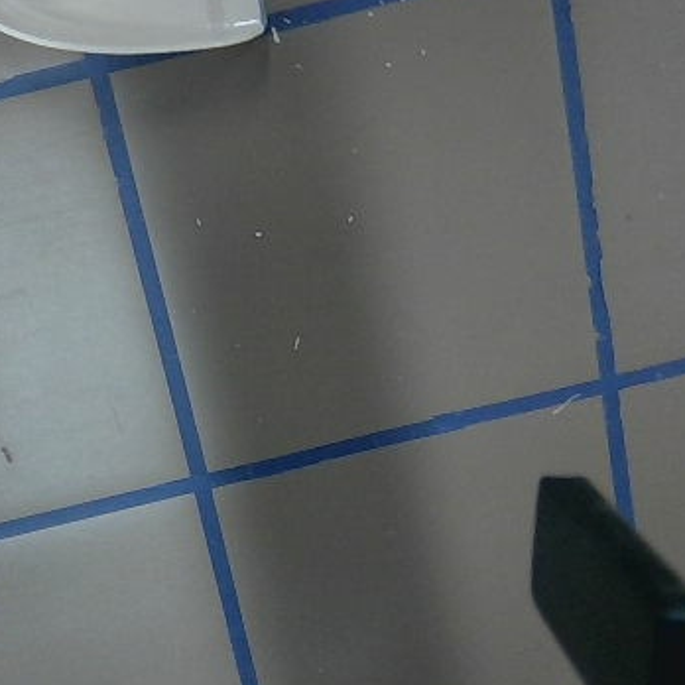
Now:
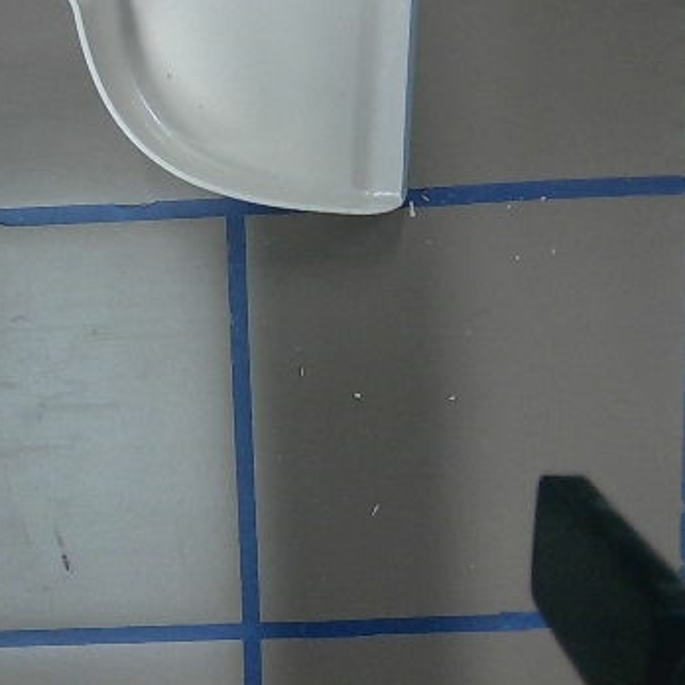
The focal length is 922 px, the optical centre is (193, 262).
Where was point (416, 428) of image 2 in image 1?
[321, 254]
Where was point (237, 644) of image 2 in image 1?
[189, 498]
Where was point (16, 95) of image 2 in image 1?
out of view
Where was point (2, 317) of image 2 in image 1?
out of view
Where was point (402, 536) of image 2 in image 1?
[327, 362]
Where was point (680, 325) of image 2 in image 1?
[559, 102]
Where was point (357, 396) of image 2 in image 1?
[257, 235]
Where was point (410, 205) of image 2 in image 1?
[272, 31]
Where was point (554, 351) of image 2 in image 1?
[441, 152]
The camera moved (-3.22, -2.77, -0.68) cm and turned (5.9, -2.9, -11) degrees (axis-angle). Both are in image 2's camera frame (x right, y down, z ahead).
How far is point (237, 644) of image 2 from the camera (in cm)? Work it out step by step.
In image 1: (189, 498)
Lens distortion: small
With the camera's turn undone = (189, 498) rotated by (-5.9, 2.9, 11) degrees = (180, 601)
Parallax in x = 180 - 237 = -57 px
Pixels from centre = 180 - 193 = -13 px
Depth = (focal length × move right - pixels from centre × move ahead) / parallax = (922 × (-3.22) - (-13) × (-0.68)) / (-57) = (-2968.84 - 8.84) / (-57) = -2977.68 / (-57) = 52.2 cm
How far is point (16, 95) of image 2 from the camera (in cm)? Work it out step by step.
In image 1: out of view, so can't triangulate
Depth ≈ 48.0 cm
